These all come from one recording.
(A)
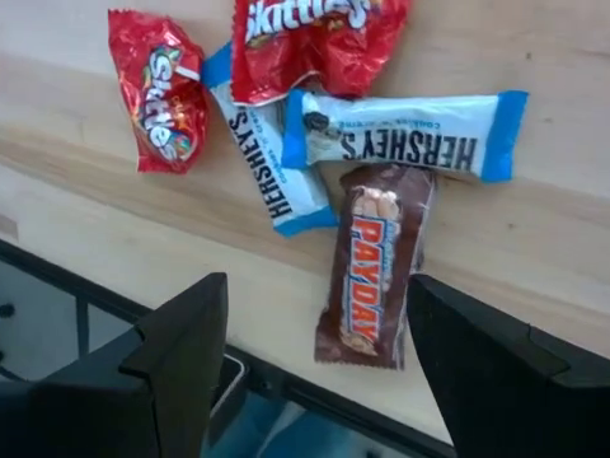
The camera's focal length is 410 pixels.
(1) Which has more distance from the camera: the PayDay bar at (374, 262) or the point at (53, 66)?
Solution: point at (53, 66)
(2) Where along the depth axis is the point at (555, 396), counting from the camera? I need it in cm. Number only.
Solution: 5.7
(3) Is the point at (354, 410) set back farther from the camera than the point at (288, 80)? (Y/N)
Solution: Y.
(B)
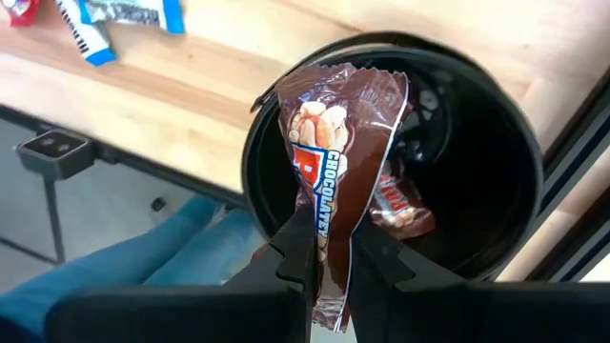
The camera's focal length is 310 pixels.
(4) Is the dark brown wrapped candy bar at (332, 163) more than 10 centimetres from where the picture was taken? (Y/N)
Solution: N.
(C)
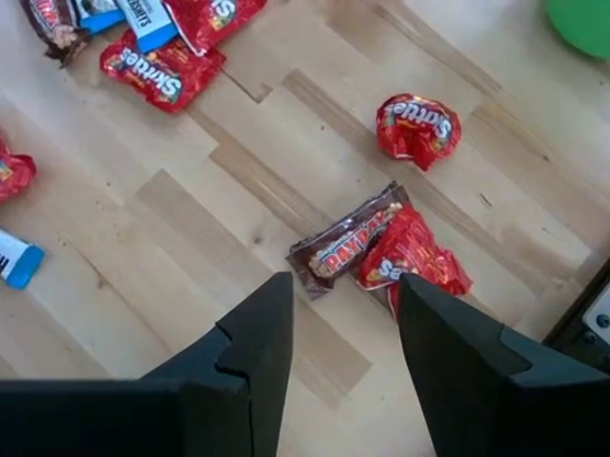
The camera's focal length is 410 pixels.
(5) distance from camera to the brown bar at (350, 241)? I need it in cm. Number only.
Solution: 29.0
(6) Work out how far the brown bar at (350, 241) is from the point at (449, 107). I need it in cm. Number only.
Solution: 13.9
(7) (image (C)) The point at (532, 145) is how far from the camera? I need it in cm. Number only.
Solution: 31.9
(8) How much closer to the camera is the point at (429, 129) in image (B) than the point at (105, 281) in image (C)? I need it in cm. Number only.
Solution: 6.8
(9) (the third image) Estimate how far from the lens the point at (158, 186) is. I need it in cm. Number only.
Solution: 32.1
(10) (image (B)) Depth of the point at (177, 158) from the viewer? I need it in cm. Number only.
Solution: 32.6
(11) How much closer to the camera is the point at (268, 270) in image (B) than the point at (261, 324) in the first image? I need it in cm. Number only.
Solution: 17.5
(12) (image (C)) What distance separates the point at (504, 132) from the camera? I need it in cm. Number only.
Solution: 32.1
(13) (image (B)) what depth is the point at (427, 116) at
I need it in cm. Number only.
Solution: 24.1
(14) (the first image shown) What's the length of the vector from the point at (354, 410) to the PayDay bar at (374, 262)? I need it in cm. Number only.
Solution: 10.8
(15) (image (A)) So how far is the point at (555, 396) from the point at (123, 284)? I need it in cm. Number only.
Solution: 26.6
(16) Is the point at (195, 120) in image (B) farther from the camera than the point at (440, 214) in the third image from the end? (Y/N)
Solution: Y.
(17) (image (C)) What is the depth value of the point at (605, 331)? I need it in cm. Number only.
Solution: 27.4
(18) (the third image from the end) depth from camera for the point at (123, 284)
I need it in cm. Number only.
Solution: 27.3
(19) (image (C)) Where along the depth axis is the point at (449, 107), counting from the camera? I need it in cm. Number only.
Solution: 32.4
